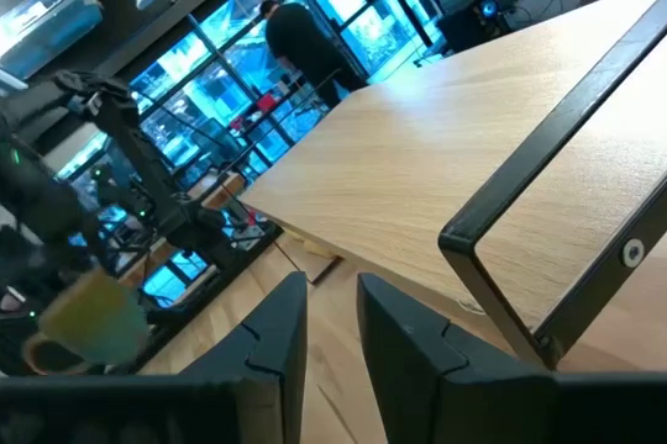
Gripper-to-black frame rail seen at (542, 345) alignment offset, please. Right by 4.7 cm, then down by 0.6 cm.
